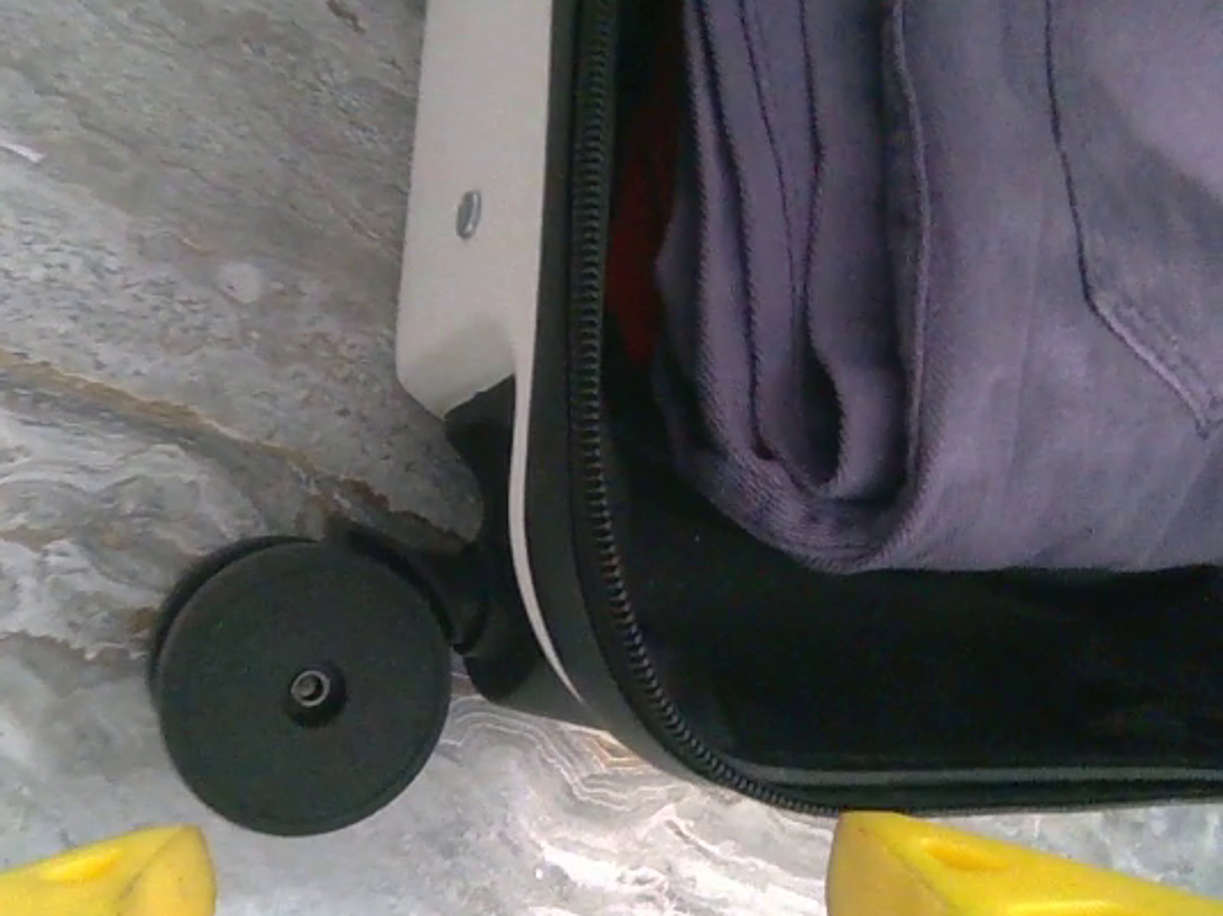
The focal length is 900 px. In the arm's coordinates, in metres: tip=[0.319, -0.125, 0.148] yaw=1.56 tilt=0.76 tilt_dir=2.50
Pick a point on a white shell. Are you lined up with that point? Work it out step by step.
White shell: pixel (479, 209)
Going straight down, the gripper lands at: (281, 771)
Error right in the image: about 0.032 m
Error up in the image: about 0.112 m
Image right, in the arm's axes = (cos(yaw), sin(yaw)) = (cos(1.56), sin(1.56)) = (0.011, 1.000)
Image up, in the arm's axes = (-sin(yaw), cos(yaw)) = (-1.000, 0.011)
Move = error right * image right + error up * image up = 0.032 * (0.011, 1.000) + 0.112 * (-1.000, 0.011) = (-0.112, 0.033) m
Goal = tip + move = (0.319, -0.125) + (-0.112, 0.033) = (0.207, -0.092) m
Distance to move = sqrt((-0.112)^2 + 0.033^2) = 0.117 m
Lined up (within 0.02 m)? 0.117 >= 0.02, so no
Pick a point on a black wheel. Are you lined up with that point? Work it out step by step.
Black wheel: pixel (305, 690)
Going straight down, the gripper lands at: (281, 771)
Error right in the image: about 0.006 m
Error up in the image: about 0.015 m
Image right, in the arm's axes = (cos(yaw), sin(yaw)) = (cos(1.56), sin(1.56)) = (0.011, 1.000)
Image up, in the arm's axes = (-sin(yaw), cos(yaw)) = (-1.000, 0.011)
Move = error right * image right + error up * image up = 0.006 * (0.011, 1.000) + 0.015 * (-1.000, 0.011) = (-0.015, 0.006) m
Goal = tip + move = (0.319, -0.125) + (-0.015, 0.006) = (0.304, -0.119) m
Distance to move = sqrt((-0.015)^2 + 0.006^2) = 0.016 m
Lined up (within 0.02 m)? 0.016 < 0.02, so yes
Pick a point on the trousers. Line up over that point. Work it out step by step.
Trousers: pixel (903, 278)
Going straight down, the gripper lands at: (281, 771)
Error right in the image: about 0.107 m
Error up in the image: about 0.098 m
Image right, in the arm's axes = (cos(yaw), sin(yaw)) = (cos(1.56), sin(1.56)) = (0.011, 1.000)
Image up, in the arm's axes = (-sin(yaw), cos(yaw)) = (-1.000, 0.011)
Move = error right * image right + error up * image up = 0.107 * (0.011, 1.000) + 0.098 * (-1.000, 0.011) = (-0.097, 0.108) m
Goal = tip + move = (0.319, -0.125) + (-0.097, 0.108) = (0.222, -0.017) m
Distance to move = sqrt((-0.097)^2 + 0.108^2) = 0.145 m
Already lined up (within 0.02 m)? 0.145 >= 0.02, so no
